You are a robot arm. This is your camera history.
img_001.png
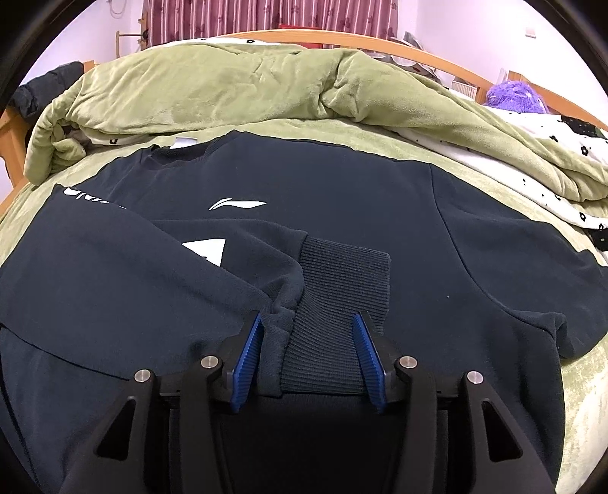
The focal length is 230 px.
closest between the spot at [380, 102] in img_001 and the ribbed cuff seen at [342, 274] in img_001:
the ribbed cuff seen at [342, 274] in img_001
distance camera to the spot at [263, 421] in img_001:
85 mm
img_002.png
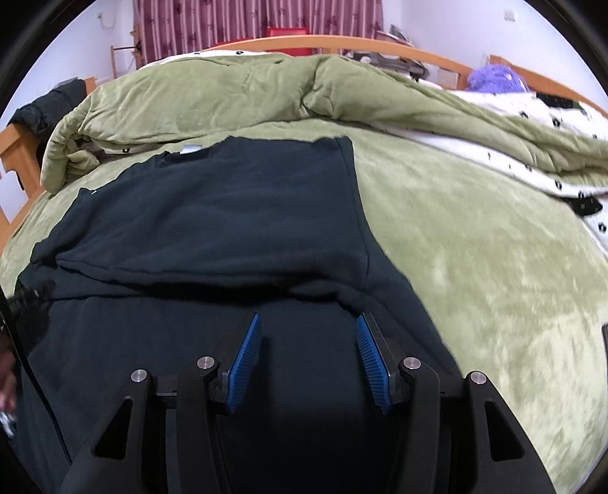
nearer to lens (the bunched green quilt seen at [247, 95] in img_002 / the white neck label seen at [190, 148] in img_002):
the white neck label
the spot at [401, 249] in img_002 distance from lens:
195 mm
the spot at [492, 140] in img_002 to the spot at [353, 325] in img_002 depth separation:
183 mm
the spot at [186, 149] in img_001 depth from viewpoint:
252 mm
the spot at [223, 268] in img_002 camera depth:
148 mm
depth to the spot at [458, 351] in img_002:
129 mm
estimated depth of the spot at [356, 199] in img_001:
185 mm
